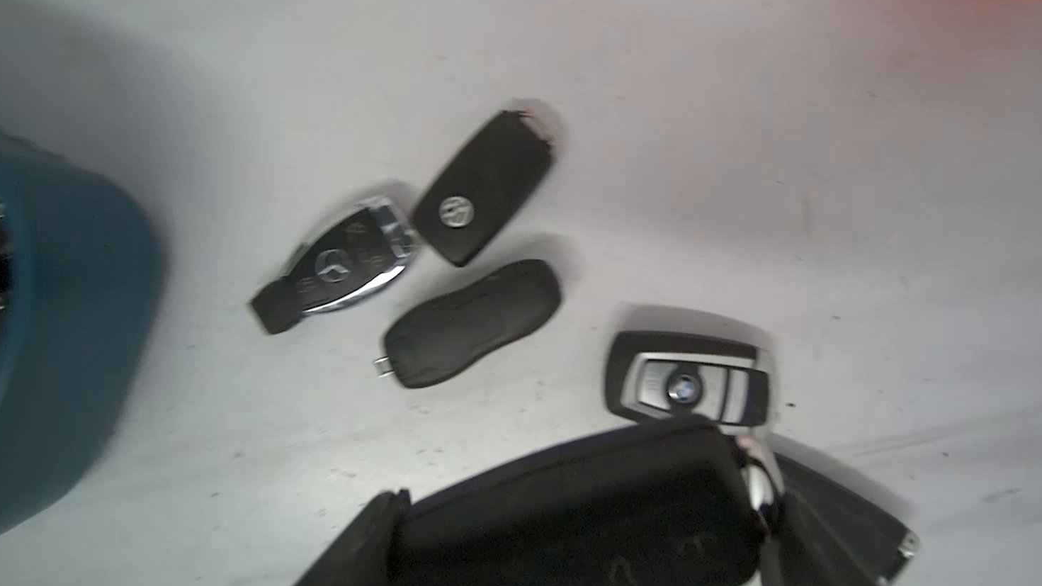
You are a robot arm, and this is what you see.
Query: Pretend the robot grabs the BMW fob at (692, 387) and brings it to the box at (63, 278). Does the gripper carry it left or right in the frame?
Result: Left.
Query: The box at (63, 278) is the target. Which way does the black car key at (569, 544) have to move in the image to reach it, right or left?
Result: Left.
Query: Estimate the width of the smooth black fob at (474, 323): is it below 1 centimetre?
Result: No.
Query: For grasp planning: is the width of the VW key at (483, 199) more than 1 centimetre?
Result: Yes.
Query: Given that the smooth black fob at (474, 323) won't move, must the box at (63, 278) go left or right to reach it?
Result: Right.
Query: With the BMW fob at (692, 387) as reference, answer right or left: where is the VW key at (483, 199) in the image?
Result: Left.
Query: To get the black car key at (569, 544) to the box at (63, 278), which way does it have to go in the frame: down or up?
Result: Up.
